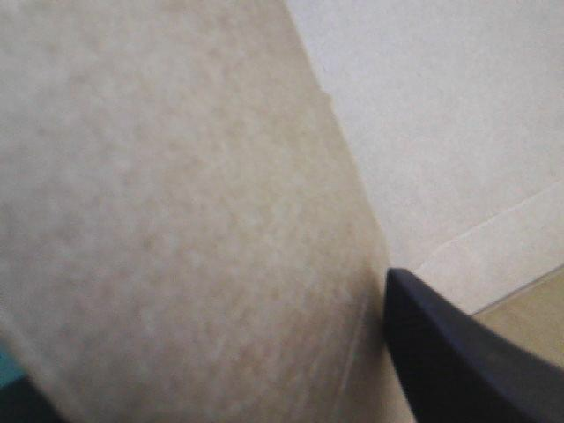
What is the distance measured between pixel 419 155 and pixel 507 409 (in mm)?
106

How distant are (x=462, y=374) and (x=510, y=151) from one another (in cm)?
11.1

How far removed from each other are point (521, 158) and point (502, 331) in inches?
2.79

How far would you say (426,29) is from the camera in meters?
0.144

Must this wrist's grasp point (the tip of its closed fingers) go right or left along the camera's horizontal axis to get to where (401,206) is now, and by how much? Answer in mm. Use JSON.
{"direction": "right", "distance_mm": 44}

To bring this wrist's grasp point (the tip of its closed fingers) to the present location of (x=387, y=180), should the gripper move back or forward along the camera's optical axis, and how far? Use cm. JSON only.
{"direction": "forward", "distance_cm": 3.6}

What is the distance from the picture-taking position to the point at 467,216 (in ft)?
0.546

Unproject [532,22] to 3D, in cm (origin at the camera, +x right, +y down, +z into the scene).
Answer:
(8.6, -5.7, 15.0)

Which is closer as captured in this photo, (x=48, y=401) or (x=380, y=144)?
(x=48, y=401)

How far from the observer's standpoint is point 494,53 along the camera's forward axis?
15.0cm

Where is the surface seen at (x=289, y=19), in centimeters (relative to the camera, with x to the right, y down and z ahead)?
(0.3, -5.2, 13.5)

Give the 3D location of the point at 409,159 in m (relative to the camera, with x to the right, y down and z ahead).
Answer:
(0.047, -0.011, 0.156)

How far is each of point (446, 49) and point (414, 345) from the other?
0.099m

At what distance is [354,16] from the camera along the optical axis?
139 millimetres

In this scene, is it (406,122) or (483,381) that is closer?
(483,381)

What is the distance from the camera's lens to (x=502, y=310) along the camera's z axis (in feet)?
0.582

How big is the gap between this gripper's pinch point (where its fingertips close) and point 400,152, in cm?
7.0

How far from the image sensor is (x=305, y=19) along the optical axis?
13.7cm

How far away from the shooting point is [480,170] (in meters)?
0.162

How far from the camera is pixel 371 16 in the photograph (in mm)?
140

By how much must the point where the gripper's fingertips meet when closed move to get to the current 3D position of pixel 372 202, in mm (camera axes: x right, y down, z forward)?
(32, -27, 36)

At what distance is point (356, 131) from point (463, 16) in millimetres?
51

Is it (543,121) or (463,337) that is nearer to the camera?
(463,337)

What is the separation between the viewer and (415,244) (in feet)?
0.544

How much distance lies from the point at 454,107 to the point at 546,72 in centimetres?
3.6
